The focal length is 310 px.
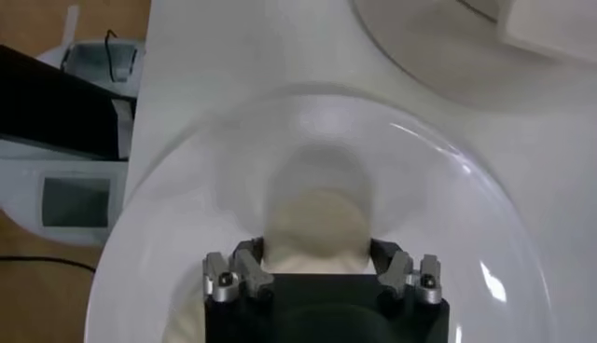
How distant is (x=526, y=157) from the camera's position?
25.3 centimetres

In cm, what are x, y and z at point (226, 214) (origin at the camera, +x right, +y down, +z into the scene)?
(-5.9, 3.3, 23.7)

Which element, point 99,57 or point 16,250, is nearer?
point 99,57

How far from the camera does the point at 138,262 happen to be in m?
0.218

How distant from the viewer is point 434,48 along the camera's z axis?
22.0cm

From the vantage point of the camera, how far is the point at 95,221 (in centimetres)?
76.5

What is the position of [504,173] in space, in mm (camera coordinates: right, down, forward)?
(168, 1, 251)

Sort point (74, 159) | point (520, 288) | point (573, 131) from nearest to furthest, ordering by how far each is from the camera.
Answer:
point (520, 288), point (573, 131), point (74, 159)

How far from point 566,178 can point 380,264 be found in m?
0.181

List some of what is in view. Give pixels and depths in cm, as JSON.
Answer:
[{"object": "plate", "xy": [486, 279], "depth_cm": 22.6}]

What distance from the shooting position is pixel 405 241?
23.6 centimetres

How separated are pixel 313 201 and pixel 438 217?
0.097 m

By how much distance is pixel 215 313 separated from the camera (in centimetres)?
13.8

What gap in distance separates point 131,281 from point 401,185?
21.1 centimetres

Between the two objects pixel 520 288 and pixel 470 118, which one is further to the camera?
pixel 470 118

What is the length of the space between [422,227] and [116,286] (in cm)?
22.7

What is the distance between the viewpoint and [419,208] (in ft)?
0.778

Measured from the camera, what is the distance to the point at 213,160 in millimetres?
233
